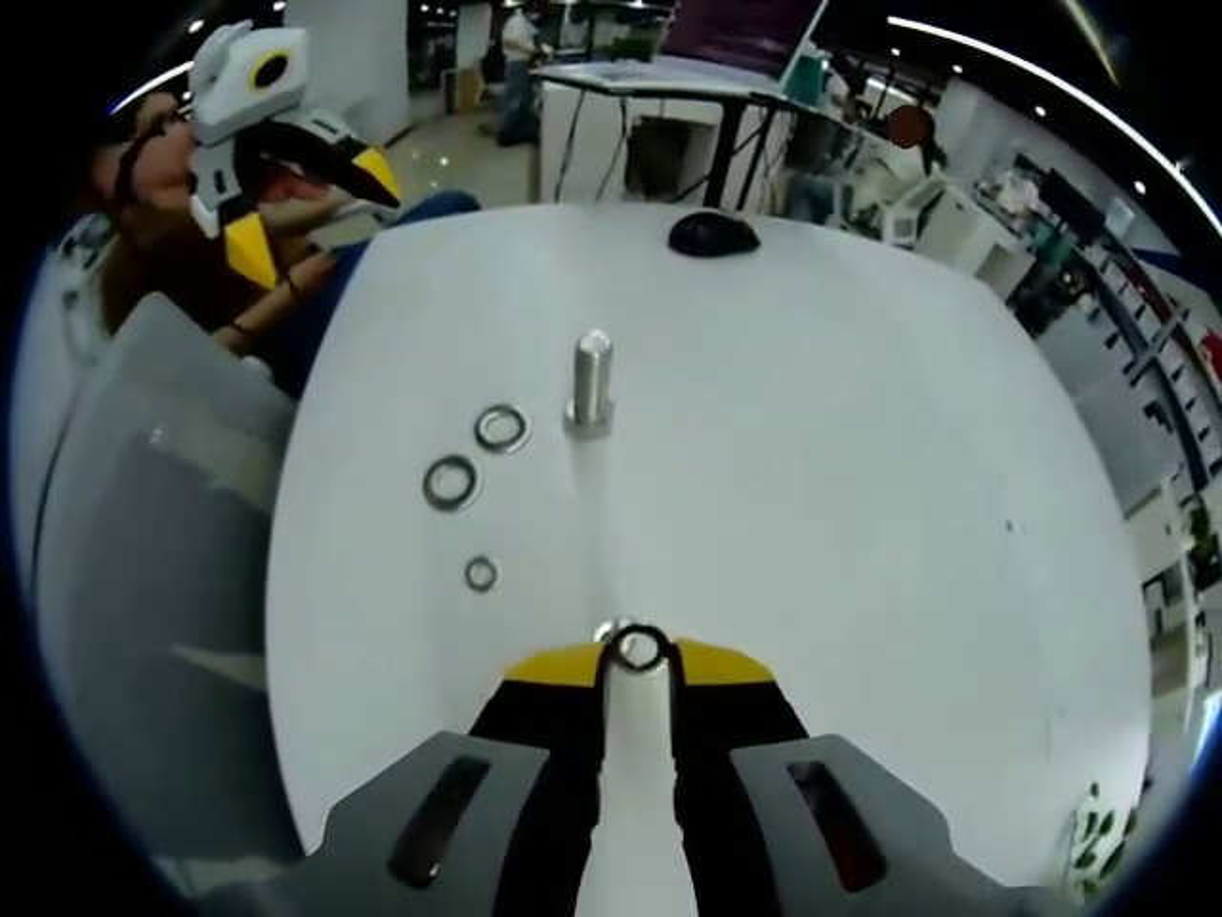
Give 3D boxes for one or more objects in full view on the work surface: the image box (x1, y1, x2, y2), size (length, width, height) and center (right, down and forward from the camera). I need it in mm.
- silver metal bolt: [565, 331, 615, 439]; [26, 20, 68]; [-13, -37, 225] mm

